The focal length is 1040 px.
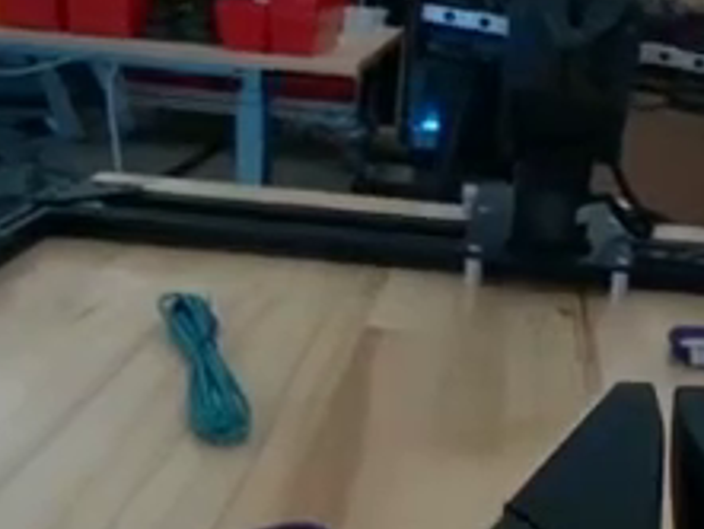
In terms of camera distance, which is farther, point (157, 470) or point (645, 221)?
point (645, 221)

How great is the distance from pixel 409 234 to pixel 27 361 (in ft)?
1.02

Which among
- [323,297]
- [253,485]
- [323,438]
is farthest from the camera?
[323,297]

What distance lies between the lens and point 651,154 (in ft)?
7.53

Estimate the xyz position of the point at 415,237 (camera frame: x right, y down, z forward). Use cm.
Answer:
(5.1, -2.1, 80.2)

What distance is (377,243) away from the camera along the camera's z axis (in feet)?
2.55

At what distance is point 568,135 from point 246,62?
155.1 cm

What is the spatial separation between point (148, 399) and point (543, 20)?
284 mm

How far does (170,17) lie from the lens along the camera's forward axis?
2290 mm

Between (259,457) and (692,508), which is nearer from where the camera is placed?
(692,508)

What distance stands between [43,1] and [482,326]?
182.6 centimetres

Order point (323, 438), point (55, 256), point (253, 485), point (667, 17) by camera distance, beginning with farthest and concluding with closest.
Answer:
point (55, 256) > point (667, 17) > point (323, 438) > point (253, 485)

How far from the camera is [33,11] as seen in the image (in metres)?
2.26

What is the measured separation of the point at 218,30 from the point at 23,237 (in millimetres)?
1552

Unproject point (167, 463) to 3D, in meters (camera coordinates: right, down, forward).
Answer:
(-0.080, 0.091, 0.499)

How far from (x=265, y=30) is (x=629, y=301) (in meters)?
1.62

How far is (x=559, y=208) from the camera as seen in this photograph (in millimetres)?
744

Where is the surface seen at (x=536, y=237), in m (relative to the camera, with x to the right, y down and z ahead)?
(0.136, -0.020, 0.750)

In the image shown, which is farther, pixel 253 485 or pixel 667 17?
pixel 667 17

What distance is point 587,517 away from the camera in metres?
0.07

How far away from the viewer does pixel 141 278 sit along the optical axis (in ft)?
2.40

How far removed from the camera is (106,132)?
3.58m

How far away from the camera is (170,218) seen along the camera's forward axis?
0.81 metres
